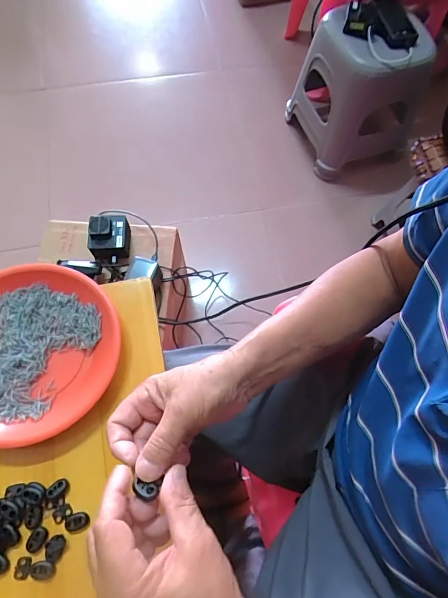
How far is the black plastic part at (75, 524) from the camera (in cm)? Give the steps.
Edge pixels: (64, 522), (89, 522)
Actual size: about 2.5 cm
Size in the image = 89 - 64 = 25 px
Focal length: about 370 px
Depth = focal length * actual size / size in the image = 370 * 2.5 / 25 = 37.0 cm
